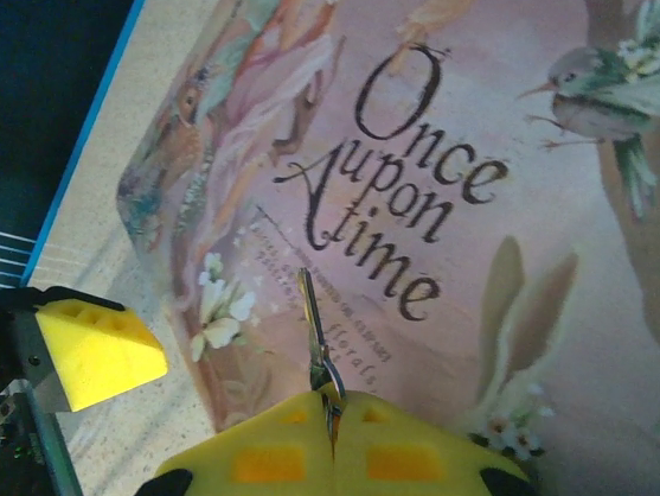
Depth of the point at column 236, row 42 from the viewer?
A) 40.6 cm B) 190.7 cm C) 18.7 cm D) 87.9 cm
C)
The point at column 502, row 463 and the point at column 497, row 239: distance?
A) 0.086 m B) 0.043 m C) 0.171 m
B)
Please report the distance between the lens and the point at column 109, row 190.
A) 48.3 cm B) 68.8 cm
A)
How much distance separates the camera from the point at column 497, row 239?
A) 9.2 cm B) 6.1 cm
A)
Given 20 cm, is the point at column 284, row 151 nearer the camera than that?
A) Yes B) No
A)
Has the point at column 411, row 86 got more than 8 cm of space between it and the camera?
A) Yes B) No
A)
